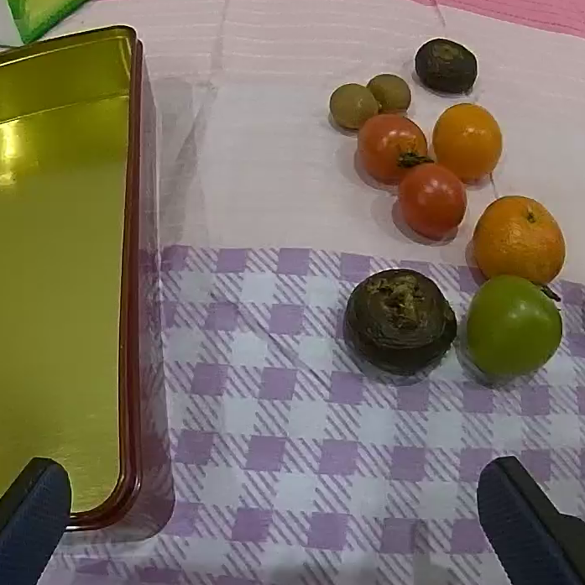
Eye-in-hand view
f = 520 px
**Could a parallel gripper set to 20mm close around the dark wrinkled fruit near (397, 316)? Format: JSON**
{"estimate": false}

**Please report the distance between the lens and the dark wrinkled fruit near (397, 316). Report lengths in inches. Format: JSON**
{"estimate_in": 7.0}

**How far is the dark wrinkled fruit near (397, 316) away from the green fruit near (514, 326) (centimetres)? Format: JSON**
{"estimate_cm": 4.2}

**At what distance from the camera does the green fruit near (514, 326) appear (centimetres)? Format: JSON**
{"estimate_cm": 16.7}

